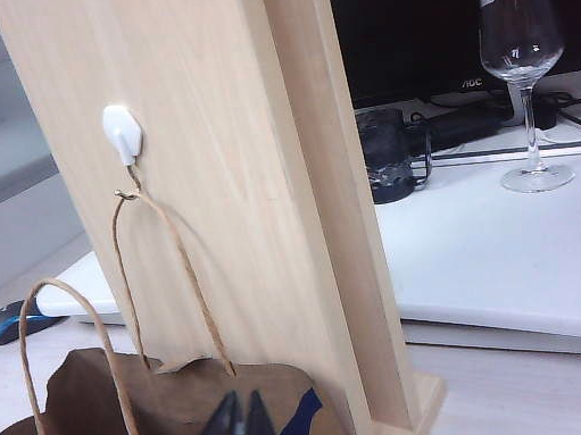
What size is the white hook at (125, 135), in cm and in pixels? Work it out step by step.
Actual size ≈ 3.1 cm
Edges: (108, 106), (137, 155)
Size in the image = √((137 - 108)² + (155 - 106)²) = 57 px
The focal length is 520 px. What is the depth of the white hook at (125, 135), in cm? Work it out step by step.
Depth = focal length × actual size / size in the image = 520 × 3.1 / 57 = 28.3 cm
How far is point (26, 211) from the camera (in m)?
0.898
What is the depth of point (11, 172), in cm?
88.0
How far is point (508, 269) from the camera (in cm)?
43.3
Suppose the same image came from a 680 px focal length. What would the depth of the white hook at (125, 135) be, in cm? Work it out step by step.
Depth = focal length × actual size / size in the image = 680 × 3.1 / 57 = 37.0 cm
